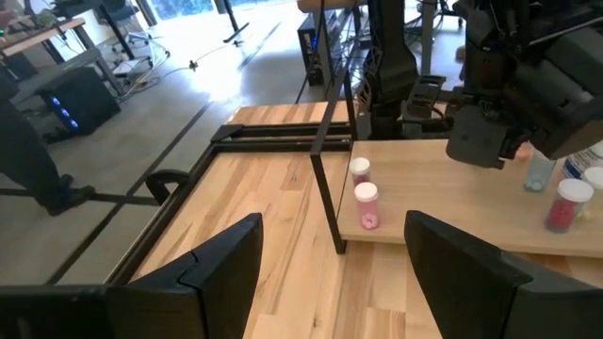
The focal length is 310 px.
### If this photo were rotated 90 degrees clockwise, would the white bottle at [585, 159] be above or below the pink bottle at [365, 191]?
below

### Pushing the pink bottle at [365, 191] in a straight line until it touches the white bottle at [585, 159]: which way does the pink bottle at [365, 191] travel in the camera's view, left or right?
right

